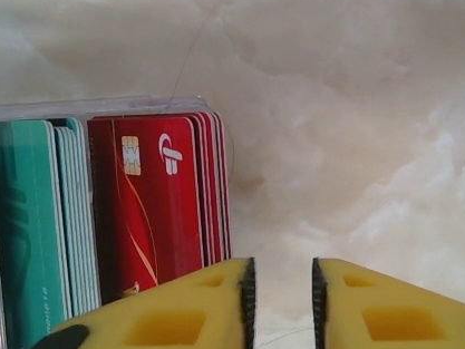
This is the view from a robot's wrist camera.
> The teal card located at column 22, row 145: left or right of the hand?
Relative to the gripper, the teal card located at column 22, row 145 is on the left.
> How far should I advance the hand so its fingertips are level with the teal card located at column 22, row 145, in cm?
The approach depth from the fingertips to the teal card located at column 22, row 145 is about 3.2 cm.
